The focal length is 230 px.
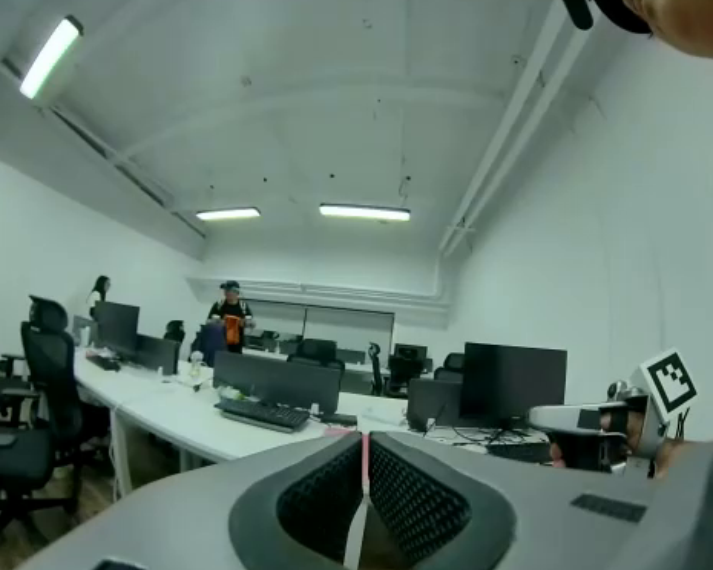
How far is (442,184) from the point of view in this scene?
3092mm

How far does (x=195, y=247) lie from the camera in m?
4.77

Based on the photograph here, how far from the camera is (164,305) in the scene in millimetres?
3865

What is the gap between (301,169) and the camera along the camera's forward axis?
3.21 m

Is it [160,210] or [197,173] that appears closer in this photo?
[197,173]

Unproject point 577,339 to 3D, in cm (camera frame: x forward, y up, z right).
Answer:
(108.8, -29.6, 139.3)

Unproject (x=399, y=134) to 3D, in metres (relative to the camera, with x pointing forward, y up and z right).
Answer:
(2.461, 1.750, 0.474)

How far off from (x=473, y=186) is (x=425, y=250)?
2103 millimetres

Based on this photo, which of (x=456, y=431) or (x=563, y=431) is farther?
(x=456, y=431)

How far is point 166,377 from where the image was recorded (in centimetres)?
123.3

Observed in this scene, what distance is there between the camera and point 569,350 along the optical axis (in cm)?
113.7

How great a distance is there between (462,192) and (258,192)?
322.4 cm

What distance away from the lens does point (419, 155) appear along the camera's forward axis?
8.866ft

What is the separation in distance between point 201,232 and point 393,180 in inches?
176.87

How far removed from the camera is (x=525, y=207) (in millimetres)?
1947

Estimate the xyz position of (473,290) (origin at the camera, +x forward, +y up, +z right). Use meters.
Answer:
(3.149, -0.048, 1.689)

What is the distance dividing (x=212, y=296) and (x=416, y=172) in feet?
15.38

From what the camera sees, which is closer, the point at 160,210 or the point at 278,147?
the point at 278,147

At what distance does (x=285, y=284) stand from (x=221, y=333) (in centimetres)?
208.1

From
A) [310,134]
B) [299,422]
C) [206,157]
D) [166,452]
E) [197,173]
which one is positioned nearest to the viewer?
[299,422]

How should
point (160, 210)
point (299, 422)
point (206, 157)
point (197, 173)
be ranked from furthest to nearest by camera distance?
point (160, 210)
point (197, 173)
point (206, 157)
point (299, 422)

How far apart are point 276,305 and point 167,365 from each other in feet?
11.55

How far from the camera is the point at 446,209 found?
11.634 ft
